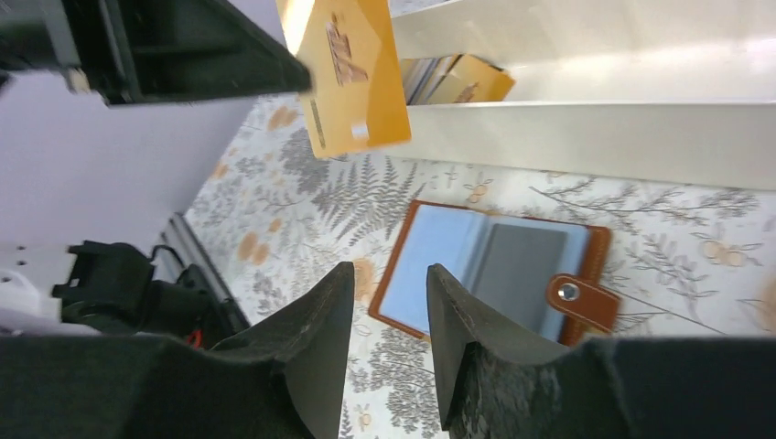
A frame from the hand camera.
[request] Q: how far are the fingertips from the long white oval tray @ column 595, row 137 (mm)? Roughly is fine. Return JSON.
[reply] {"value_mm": 139}
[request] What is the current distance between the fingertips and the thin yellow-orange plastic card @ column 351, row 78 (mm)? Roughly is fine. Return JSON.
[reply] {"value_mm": 106}
